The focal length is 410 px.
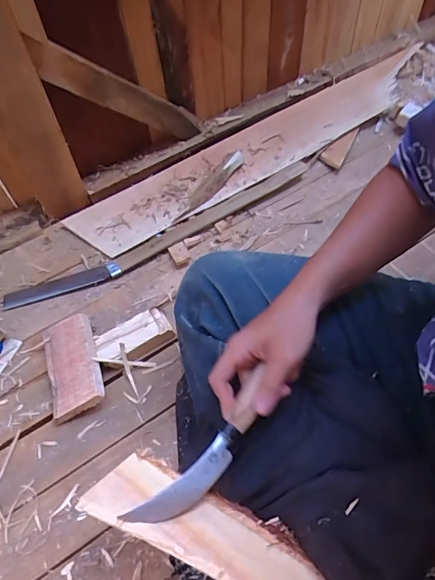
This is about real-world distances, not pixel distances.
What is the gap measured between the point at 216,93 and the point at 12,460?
2.514 feet

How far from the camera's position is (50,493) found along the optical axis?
547 mm

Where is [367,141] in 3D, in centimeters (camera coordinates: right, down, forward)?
(31.6, -31.3, 87.3)

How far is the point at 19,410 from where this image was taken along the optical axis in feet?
1.991

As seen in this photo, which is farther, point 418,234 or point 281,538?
point 418,234

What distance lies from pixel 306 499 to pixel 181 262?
45.8 centimetres

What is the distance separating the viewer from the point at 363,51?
3.271 ft

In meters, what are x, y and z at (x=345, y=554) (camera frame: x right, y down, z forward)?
(0.101, 0.209, 0.324)

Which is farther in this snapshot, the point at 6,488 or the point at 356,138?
the point at 356,138

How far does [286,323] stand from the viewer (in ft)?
1.240

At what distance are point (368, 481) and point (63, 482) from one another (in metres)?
0.406

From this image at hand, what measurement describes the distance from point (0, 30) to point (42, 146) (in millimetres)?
177

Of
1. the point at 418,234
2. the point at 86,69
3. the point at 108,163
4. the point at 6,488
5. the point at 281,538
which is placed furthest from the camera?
the point at 108,163

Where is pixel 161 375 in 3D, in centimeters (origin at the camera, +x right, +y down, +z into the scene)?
(-8.5, 12.9, 62.6)

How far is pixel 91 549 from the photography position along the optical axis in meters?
0.510

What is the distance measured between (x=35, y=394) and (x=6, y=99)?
44.9 cm

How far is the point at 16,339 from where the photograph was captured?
672 mm

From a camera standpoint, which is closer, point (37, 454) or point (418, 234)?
point (418, 234)

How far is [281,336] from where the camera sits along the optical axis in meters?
0.376

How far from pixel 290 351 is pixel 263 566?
176mm

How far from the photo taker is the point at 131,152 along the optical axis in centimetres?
82.4

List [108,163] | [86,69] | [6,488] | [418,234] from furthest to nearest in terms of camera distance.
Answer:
1. [108,163]
2. [86,69]
3. [6,488]
4. [418,234]

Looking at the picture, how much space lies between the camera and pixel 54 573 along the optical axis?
499mm
